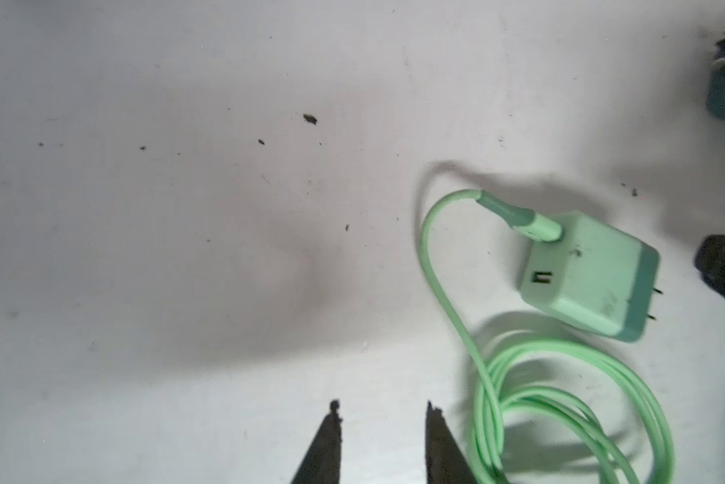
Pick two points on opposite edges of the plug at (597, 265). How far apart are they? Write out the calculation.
Actual size ≈ 4.2 cm
Edges: (571, 325), (614, 228)
Apparent size = sqrt((614 - 571)^2 + (325 - 228)^2) = 106 px
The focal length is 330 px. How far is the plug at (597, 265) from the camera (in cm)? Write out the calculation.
Depth = focal length * actual size / apparent size = 330 * 4.2 / 106 = 13.1 cm
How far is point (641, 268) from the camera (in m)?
0.139
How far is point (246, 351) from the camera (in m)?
0.132
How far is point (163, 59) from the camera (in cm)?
13.4
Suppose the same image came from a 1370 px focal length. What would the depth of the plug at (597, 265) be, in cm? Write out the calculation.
Depth = focal length * actual size / apparent size = 1370 * 4.2 / 106 = 54.3 cm
